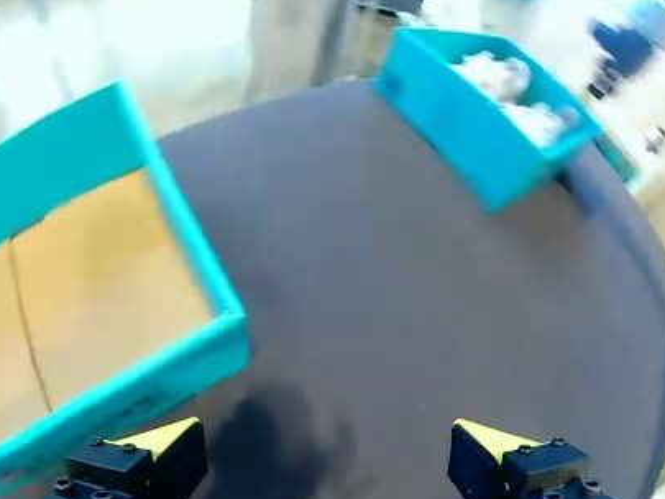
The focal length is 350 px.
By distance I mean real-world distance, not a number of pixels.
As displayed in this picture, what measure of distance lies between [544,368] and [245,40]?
1733 millimetres

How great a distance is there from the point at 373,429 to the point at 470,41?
2.313ft

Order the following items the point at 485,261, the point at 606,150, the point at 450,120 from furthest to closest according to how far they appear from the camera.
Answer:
the point at 606,150 > the point at 450,120 > the point at 485,261

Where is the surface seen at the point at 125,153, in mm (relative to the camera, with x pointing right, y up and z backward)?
(-250, 125, -360)

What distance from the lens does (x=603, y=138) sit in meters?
1.481

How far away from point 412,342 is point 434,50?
20.46 inches

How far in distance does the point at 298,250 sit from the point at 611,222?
0.722m

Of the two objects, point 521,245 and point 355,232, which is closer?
point 355,232

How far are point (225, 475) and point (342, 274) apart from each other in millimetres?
244

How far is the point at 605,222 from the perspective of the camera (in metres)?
0.601

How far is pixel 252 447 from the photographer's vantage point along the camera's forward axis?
0.277 metres

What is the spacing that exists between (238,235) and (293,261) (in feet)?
0.227

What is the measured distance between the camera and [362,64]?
6.912 feet

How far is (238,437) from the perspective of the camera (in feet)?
0.917

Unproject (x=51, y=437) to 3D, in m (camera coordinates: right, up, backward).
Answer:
(-0.183, -0.113, -0.144)

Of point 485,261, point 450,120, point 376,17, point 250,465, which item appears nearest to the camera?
point 250,465

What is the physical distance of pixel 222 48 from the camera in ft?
4.614

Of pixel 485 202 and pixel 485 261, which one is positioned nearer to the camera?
pixel 485 261

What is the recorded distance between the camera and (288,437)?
0.949ft

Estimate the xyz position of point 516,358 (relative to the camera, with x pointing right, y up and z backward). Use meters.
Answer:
(0.236, -0.133, -0.384)

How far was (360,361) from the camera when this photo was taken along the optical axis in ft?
1.121

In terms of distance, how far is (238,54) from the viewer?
4.889 feet

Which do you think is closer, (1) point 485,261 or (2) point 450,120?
(1) point 485,261
